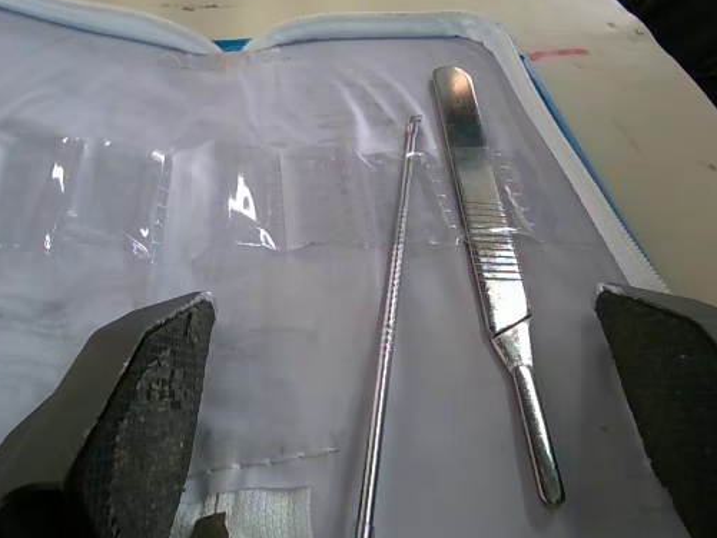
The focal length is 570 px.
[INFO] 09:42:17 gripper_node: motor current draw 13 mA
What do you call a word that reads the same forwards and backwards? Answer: A word that reads the same both ways is called a palindrome.
Identify the one closer to the camera: the spot at <498, 150> or the flat-handled scalpel handle at <491, 274>. Answer: the flat-handled scalpel handle at <491, 274>
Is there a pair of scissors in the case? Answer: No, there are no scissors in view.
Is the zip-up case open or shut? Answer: It is open.
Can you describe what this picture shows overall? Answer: Two slim metal tools lie in a pale zip-up case with clear plastic loops, on a cream-coloured surface. The dark jaws of a gripper reach in from the left and right sides.
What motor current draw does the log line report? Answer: 13 mA
